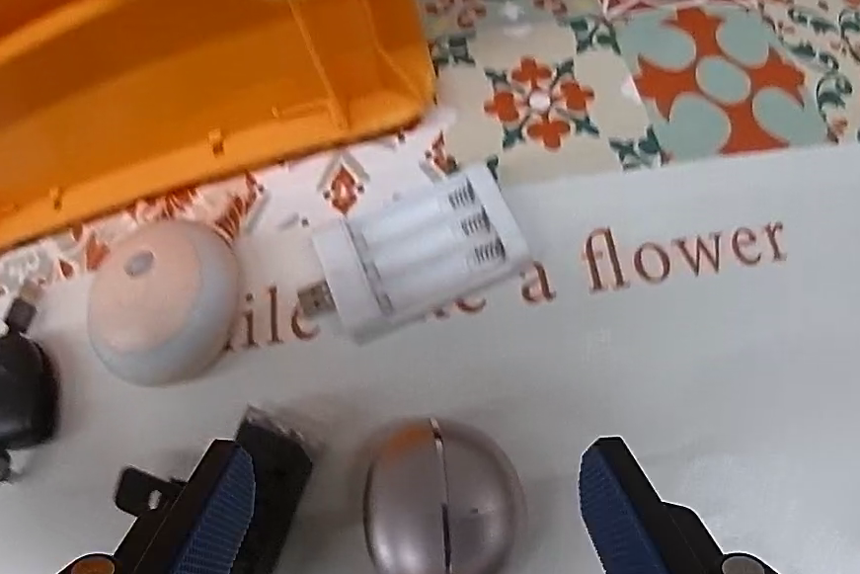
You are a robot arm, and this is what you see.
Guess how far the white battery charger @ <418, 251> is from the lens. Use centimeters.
23.6 centimeters
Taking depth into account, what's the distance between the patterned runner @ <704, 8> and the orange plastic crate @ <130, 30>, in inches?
10.8 inches
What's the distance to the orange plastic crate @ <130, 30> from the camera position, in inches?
7.5 inches
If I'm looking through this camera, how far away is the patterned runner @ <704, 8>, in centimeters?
27.0 centimeters
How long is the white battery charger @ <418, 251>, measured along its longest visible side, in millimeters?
90 millimeters
